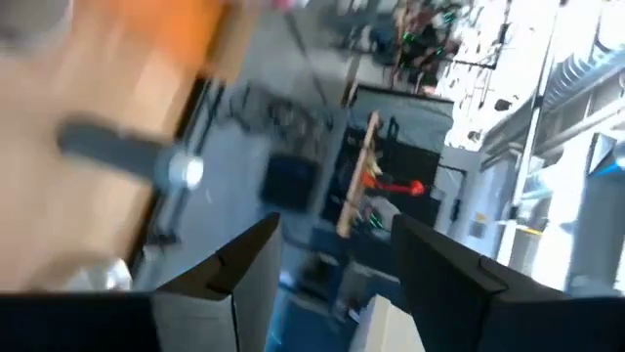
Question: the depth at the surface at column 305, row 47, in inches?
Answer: Estimated at 122.7 inches.

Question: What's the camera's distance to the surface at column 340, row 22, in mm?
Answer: Looks like 3434 millimeters.

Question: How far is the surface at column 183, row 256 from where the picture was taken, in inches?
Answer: The camera is 83.4 inches from the surface at column 183, row 256.

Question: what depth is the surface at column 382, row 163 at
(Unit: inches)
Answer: Roughly 130.2 inches.

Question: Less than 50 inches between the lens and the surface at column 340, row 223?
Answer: No.

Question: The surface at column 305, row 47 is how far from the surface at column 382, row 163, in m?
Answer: About 1.403 meters, straight-line.

